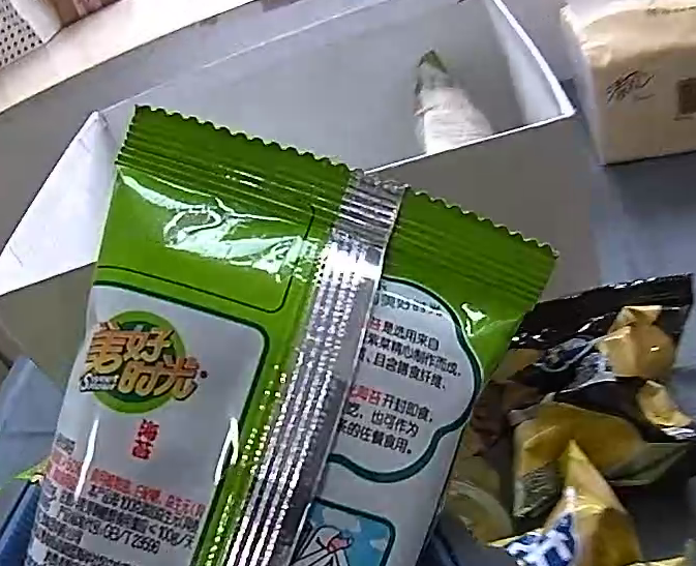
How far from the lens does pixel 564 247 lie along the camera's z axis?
0.256 meters

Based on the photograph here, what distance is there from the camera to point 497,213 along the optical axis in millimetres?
246

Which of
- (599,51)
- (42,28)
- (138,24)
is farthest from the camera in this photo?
(42,28)

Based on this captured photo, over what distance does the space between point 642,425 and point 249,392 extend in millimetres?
174

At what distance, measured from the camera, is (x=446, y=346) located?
9.8 cm

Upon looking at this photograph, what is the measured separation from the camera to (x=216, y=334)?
0.092m

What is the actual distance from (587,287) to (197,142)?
216mm

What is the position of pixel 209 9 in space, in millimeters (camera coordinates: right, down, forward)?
(-110, -237, 505)

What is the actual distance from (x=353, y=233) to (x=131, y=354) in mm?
39

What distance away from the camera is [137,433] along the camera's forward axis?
8.7cm

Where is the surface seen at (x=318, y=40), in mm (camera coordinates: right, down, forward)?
(-15, -159, 398)

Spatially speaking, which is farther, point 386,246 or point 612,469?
point 612,469

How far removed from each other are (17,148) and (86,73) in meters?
0.136

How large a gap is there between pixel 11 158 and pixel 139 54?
211 millimetres

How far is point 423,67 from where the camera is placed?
1.312 ft

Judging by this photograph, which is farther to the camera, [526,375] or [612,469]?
[526,375]

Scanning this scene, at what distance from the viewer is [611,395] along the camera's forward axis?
0.218 m

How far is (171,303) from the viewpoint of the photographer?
9.3cm

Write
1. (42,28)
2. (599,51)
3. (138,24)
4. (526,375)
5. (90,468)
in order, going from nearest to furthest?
(90,468), (526,375), (599,51), (138,24), (42,28)

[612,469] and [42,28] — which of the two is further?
[42,28]

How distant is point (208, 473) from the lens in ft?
0.288

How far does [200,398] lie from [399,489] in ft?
0.108

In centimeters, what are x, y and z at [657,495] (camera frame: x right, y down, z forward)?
(12.8, 8.0, 22.5)
